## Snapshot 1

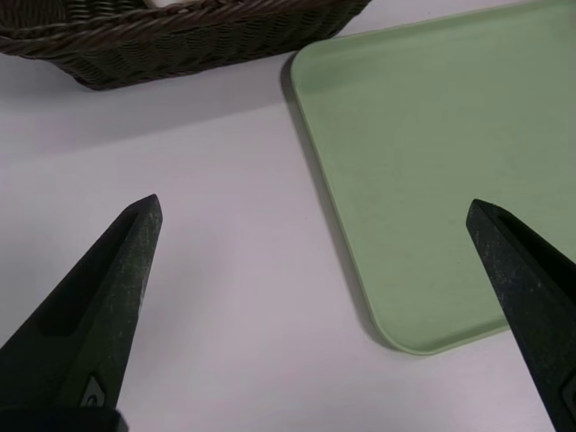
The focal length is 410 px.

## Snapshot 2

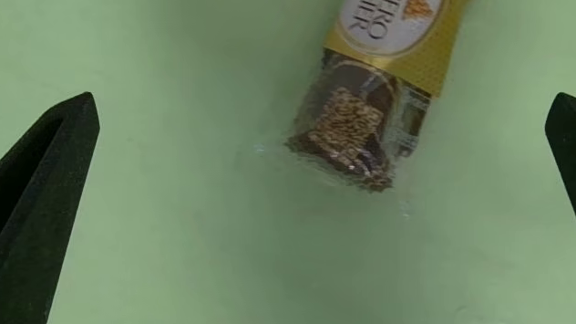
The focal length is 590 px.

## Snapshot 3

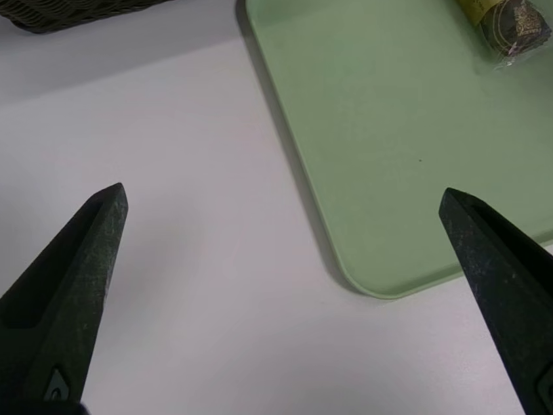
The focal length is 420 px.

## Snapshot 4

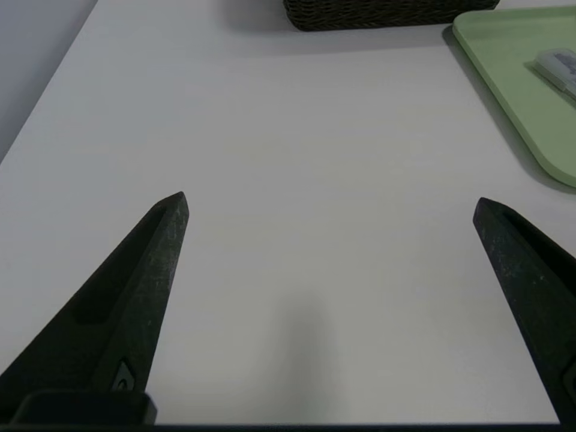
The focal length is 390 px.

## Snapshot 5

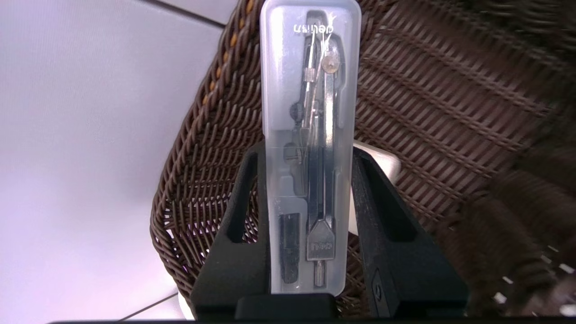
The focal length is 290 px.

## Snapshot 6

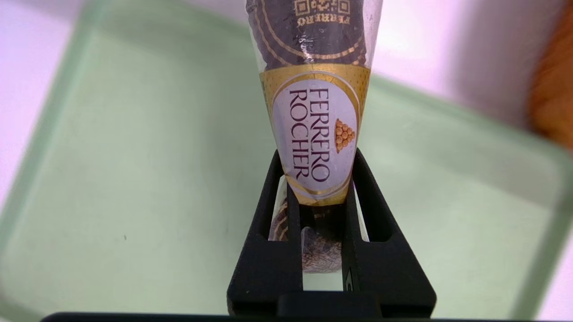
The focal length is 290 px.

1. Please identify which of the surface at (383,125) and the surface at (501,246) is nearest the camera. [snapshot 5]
The surface at (501,246)
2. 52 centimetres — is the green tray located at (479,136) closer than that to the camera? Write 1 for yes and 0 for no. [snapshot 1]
1
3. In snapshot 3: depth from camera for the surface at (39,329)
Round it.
7 centimetres
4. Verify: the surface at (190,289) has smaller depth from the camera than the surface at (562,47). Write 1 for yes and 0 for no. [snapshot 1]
1
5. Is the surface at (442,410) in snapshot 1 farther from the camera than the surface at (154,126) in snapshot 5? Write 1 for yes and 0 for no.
1
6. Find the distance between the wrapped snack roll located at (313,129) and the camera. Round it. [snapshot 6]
8 centimetres
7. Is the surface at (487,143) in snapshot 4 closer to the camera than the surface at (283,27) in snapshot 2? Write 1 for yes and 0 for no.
0
